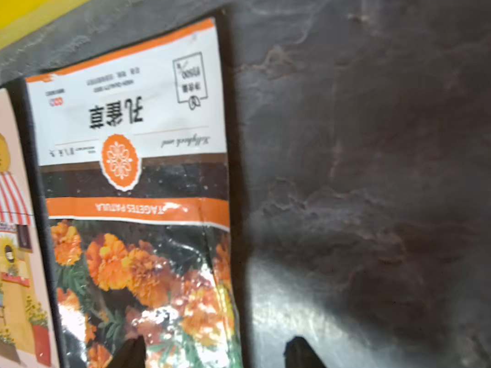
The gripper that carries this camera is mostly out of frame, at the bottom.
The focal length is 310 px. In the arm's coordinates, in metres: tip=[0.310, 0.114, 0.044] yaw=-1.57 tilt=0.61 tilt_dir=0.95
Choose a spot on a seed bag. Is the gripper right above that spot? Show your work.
Seed bag: at (137, 179)
Where the gripper would land: (250, 310)
Offset right in the picture: about -0.052 m
Offset up in the picture: about 0.046 m
Picture right, in the arm's axes = (cos(yaw), sin(yaw)) = (cos(-1.57), sin(-1.57)) = (0.001, -1.000)
Picture up, in the arm's axes = (-sin(yaw), cos(yaw)) = (1.000, 0.001)
Move = offset right * picture right + offset up * picture up = -0.052 * (0.001, -1.000) + 0.046 * (1.000, 0.001) = (0.046, 0.052) m
Target = tip + move = (0.310, 0.114) + (0.046, 0.052) = (0.356, 0.166) m
Distance to move = sqrt(0.046^2 + 0.052^2) = 0.069 m
Lined up (within 0.02 m)? 0.069 >= 0.02, so no
